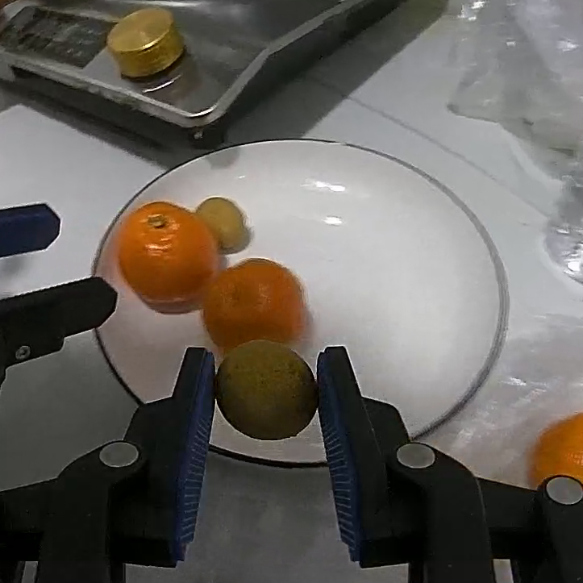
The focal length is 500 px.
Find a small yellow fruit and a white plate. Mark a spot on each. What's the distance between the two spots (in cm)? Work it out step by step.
Small yellow fruit: pixel (223, 218), depth ≈ 23.1 cm
White plate: pixel (402, 276), depth ≈ 23.1 cm
Difference in the image plane ≈ 9.0 cm
Depth difference = 23.1 − 23.1 = 0.0 cm
Distance = √(difference in the image plane² + depth difference²) = √(9.0² + 0.0²) = 9.0 cm
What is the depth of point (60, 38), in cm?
29.8
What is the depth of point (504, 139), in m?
0.332
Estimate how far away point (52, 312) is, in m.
0.134
